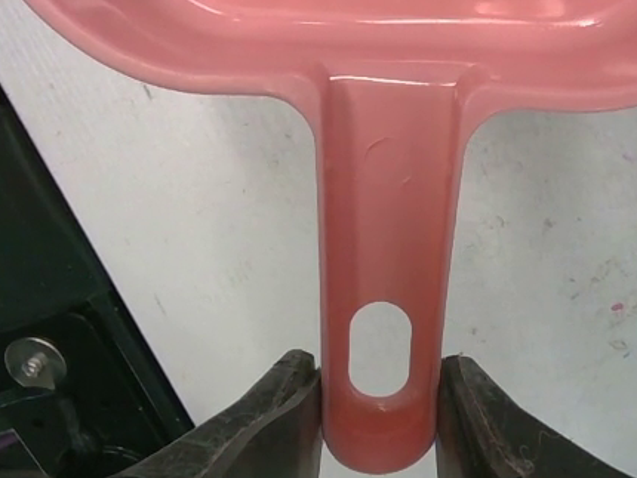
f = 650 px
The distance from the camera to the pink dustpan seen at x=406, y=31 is 12.2 centimetres.
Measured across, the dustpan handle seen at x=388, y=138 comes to 2.4 centimetres.
